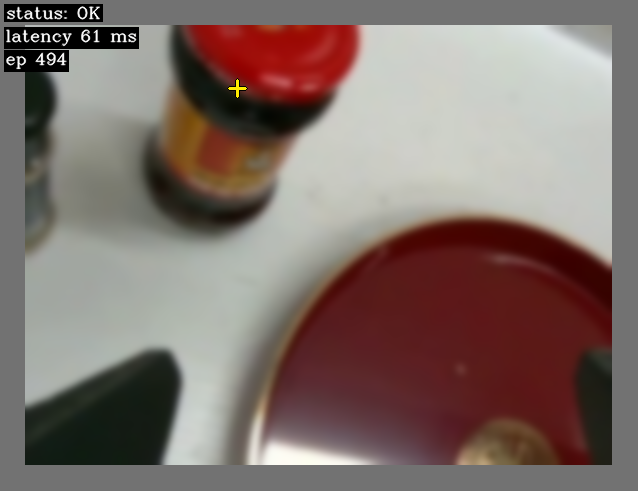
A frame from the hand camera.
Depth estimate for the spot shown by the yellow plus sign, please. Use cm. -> around 23.5 cm
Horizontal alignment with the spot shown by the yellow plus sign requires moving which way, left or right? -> left
